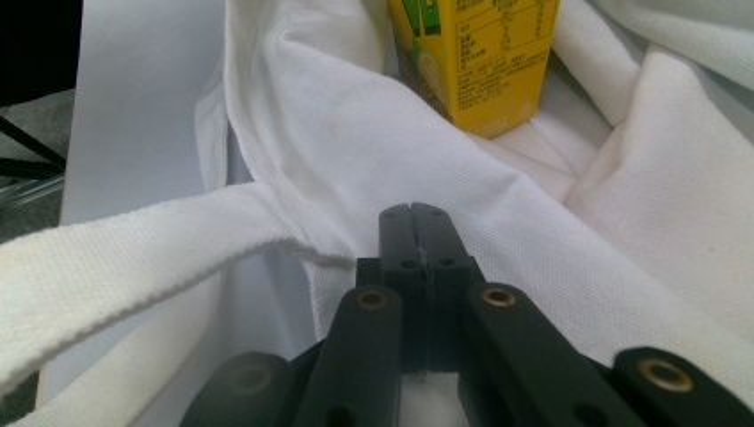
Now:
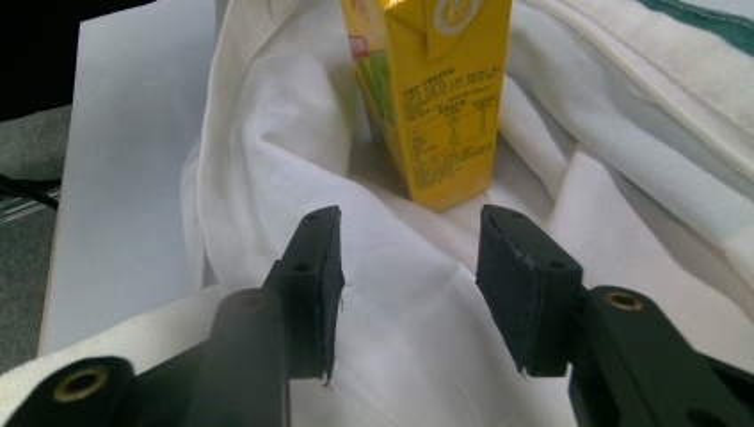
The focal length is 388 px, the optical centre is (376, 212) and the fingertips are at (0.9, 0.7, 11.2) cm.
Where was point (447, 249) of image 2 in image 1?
[504, 160]
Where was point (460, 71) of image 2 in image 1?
out of view
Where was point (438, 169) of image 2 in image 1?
[484, 84]
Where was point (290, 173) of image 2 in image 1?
[320, 73]
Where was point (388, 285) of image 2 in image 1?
[439, 190]
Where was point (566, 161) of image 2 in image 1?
[638, 65]
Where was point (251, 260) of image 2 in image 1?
[283, 179]
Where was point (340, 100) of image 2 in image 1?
[369, 14]
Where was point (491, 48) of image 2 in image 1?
out of view
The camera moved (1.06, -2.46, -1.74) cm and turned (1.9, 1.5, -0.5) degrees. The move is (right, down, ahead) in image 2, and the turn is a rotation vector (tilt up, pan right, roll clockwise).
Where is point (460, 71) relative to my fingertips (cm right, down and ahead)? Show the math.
Same point in image 1: out of view, so can't triangulate
Depth by eye ≈ 12.7 cm
Right of the camera = (x - centre x) · depth / focal length = (460 - 376) · 12.7 / 388 = 2.7 cm
Down from the camera = (y - centre y) · depth / focal length = (71 - 212) · 12.7 / 388 = -4.6 cm
Offset = (right, down, depth) - fingertips = (2.7, -4.6, 12.7) - (0.9, 0.7, 11.2) = (1.8, -5.3, 1.5) cm
If I closed now, would that point be between the fingertips? no
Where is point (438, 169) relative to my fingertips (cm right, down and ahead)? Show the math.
Same point in image 1: (484, 84)
Lens distortion: small
Corrected for the turn = (484, 84) rotated by (-1.9, -1.5, 0.5) degrees = (473, 100)
Parallax in y = 100 - 169 = -69 px
Pixels from centre = 100 - 212 = -112 px
Depth = (focal length · move down - pixels from centre · move ahead) / parallax = (388 · (-2.46) - (-112) · (-1.74)) / (-69) = (-954.48 - 194.88) / (-69) = -1149.36 / (-69) = 16.7 cm
Right of the camera = (x - centre x) · depth / focal length = (438 - 376) · 16.7 / 388 = 2.7 cm
Down from the camera = (y - centre y) · depth / focal length = (169 - 212) · 16.7 / 388 = -1.9 cm
Offset = (right, down, depth) - fingertips = (2.7, -1.9, 16.7) - (0.9, 0.7, 11.2) = (1.8, -2.6, 5.5) cm
If I closed now, would that point be between the fingertips? no
